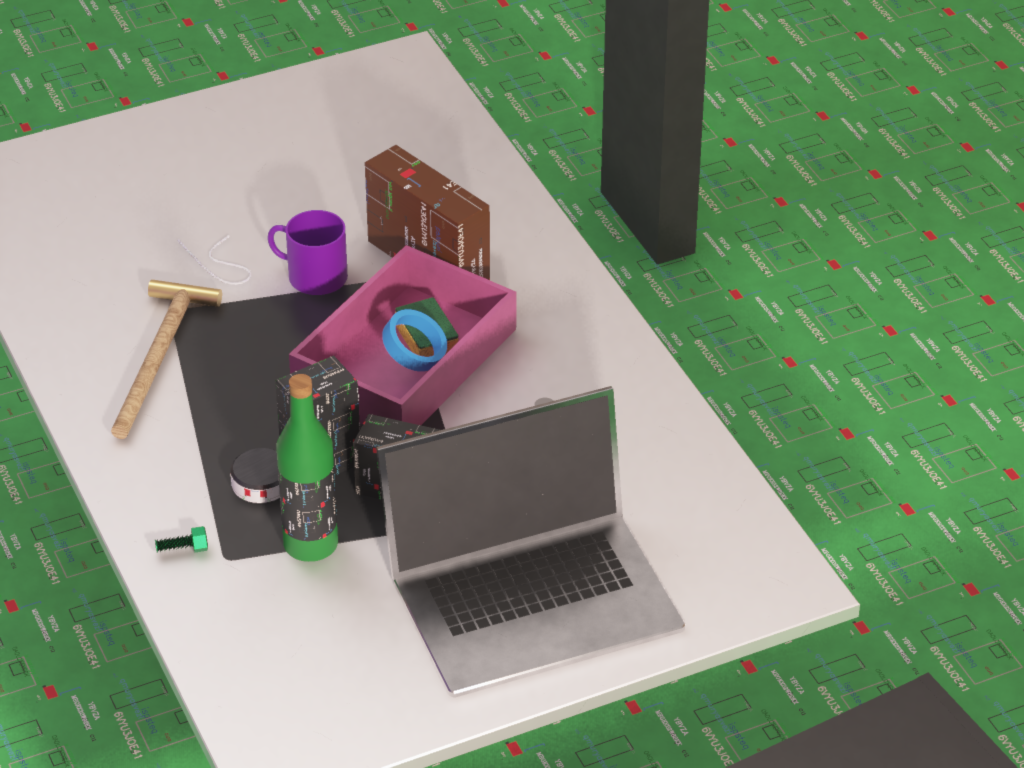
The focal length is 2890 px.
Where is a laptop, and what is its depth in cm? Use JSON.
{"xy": [519, 544], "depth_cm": 400.4}
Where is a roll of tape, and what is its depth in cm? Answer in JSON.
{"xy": [403, 352], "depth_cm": 419.8}
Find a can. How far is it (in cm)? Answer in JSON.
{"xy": [256, 476], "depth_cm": 407.0}
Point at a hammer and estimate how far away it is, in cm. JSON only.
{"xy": [161, 343], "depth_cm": 429.8}
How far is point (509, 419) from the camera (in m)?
3.90
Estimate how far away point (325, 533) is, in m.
3.97
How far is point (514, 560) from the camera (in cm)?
398.0
